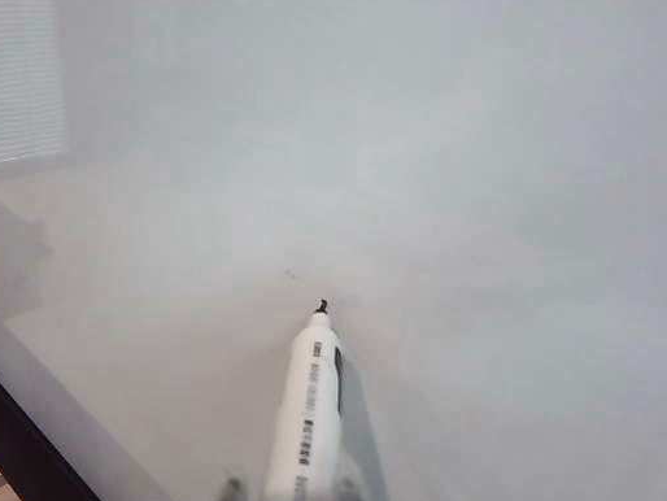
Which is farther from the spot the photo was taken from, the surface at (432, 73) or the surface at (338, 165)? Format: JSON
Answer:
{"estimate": "surface at (338, 165)"}
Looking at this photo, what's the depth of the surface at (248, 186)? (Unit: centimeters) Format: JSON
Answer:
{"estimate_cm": 20.8}
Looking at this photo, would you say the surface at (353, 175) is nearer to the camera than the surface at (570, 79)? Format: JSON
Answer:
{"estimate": false}
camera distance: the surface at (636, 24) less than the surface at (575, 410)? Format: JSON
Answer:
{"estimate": true}
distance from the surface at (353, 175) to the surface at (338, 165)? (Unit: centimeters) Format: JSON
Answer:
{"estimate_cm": 0.7}
